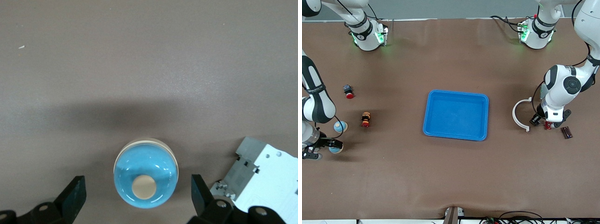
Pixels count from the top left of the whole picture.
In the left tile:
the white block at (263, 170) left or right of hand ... Right
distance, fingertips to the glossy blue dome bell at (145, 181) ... 2.1 cm
